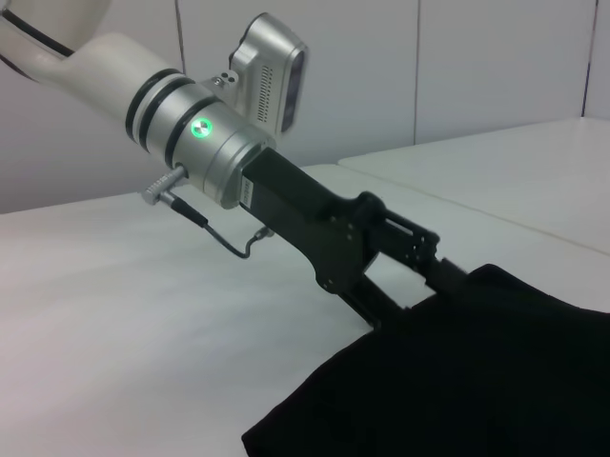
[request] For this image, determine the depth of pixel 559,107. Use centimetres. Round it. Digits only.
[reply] 115
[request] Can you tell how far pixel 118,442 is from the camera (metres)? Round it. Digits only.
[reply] 0.32
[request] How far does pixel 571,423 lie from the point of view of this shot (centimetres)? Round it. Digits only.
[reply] 31
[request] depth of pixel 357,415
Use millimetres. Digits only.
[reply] 322
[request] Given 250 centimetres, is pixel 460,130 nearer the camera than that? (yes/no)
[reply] yes
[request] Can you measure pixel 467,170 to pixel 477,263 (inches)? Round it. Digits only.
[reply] 14
